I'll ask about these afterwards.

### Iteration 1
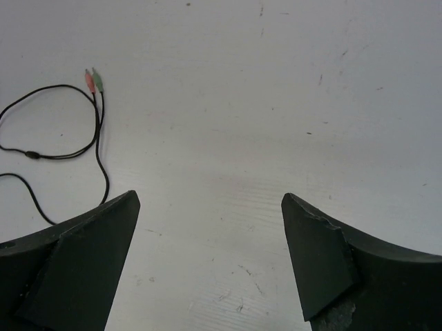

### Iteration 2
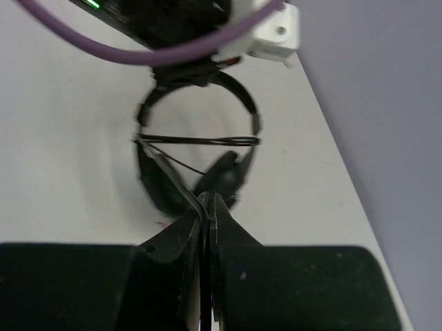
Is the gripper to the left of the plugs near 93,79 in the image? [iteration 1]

no

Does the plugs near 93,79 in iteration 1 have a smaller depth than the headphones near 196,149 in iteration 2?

yes

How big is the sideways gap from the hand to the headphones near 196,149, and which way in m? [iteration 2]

left 0.040 m

